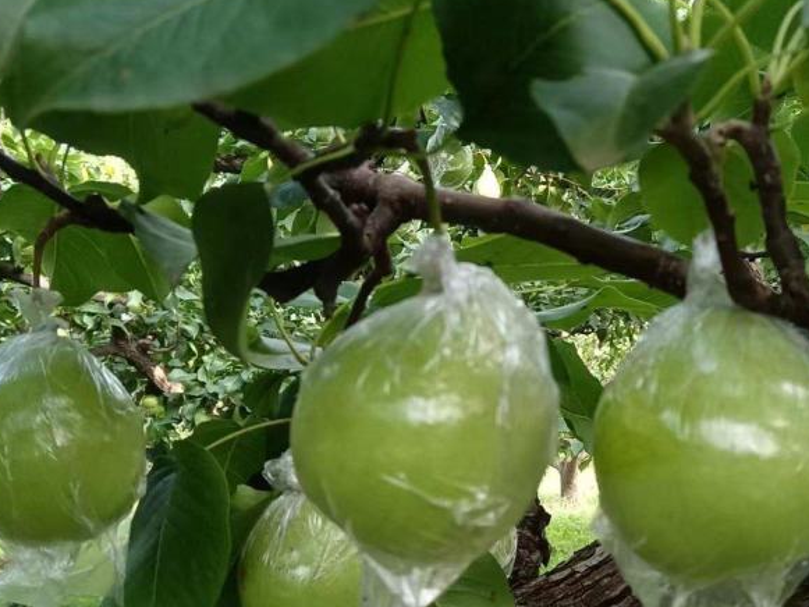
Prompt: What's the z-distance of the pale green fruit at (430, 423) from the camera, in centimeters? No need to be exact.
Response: Roughly 51 cm

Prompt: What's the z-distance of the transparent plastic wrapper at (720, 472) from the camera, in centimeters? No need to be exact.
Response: Roughly 51 cm

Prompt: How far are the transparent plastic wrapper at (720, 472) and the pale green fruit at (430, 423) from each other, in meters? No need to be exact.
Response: Roughly 0.09 m

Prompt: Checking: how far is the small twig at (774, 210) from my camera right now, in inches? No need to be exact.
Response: Roughly 21 in

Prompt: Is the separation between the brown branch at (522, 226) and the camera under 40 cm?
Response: No

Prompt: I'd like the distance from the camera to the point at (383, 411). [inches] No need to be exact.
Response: Roughly 20 in

